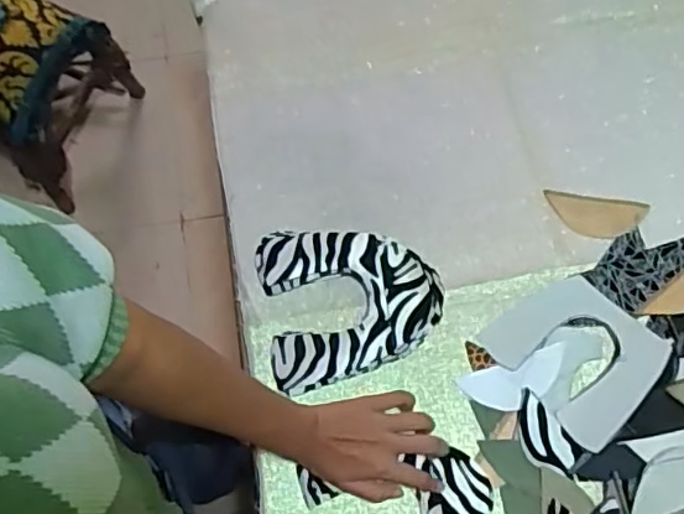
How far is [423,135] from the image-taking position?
29.45 inches

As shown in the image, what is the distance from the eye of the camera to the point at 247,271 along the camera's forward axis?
685 mm

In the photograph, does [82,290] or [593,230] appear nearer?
[82,290]

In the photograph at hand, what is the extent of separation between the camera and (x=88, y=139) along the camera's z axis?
154.2cm

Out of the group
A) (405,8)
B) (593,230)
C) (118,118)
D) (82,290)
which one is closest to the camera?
(82,290)

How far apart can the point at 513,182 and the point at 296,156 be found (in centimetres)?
23.0

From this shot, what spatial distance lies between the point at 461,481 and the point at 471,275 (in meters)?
0.203

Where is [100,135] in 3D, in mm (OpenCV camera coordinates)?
(-534, -267, 1549)

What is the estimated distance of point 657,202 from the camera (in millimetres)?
714

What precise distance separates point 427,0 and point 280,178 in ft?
0.861

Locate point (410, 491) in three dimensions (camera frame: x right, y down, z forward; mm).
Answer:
(64, 219, 632)

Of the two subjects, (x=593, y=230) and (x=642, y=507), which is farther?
(x=593, y=230)

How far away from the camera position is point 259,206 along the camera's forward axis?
0.710 m

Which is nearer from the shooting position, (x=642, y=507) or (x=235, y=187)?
(x=642, y=507)

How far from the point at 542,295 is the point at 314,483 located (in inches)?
11.41

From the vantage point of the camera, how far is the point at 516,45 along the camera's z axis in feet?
2.557

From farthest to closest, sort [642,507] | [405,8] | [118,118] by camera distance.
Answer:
[118,118] > [405,8] > [642,507]

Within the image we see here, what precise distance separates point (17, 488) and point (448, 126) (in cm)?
59.4

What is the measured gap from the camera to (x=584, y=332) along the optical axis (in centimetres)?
67.2

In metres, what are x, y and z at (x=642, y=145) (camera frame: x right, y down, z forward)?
(0.317, -0.117, 0.737)

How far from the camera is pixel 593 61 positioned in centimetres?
77.1

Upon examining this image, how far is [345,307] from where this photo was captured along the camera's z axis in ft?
2.276

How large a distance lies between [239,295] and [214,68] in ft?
0.845
